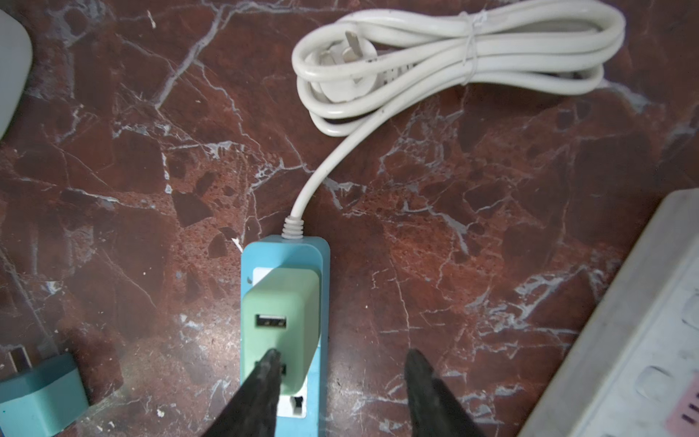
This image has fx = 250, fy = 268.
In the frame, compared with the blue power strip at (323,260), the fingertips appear lower.
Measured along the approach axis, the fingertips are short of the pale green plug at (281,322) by 0.4 in.
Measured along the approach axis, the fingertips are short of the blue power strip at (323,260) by 2.2 in.
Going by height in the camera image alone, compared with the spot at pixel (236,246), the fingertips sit lower.
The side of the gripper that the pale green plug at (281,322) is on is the left.
